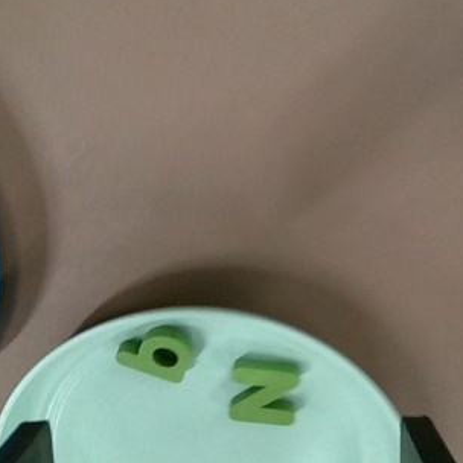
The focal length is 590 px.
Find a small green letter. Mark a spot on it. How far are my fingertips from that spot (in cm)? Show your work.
Where the fingertips would meet: pixel (229, 427), depth ≈ 16.4 cm
Small green letter: pixel (162, 355), depth ≈ 27.0 cm
Forward = object depth - fingertip depth = 27.0 - 16.4 = 10.6 cm
Right of the fingertips ≈ -3.8 cm
Down from the fingertips ≈ 0.6 cm
Straight-line distance = √(forward² + right² + down²) = √(10.6² + (-3.8)² + 0.6²) = 11.3 cm
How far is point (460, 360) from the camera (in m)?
0.274
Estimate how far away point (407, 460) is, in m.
0.139
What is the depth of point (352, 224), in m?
0.255
